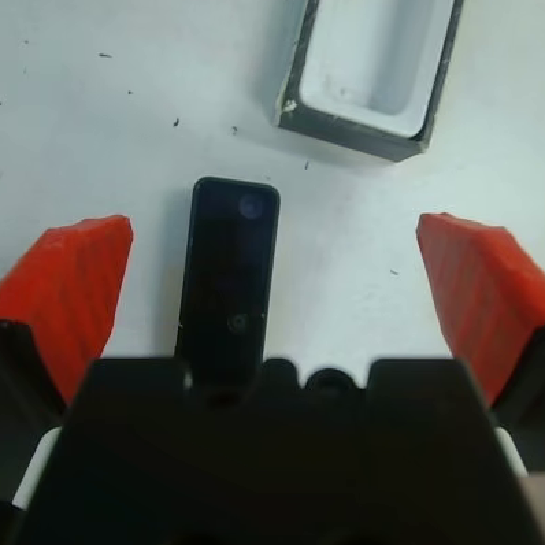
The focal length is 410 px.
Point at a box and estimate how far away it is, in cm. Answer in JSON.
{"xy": [382, 28], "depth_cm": 14.5}
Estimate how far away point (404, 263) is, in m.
0.153
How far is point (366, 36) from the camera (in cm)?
14.4
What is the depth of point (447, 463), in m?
0.048
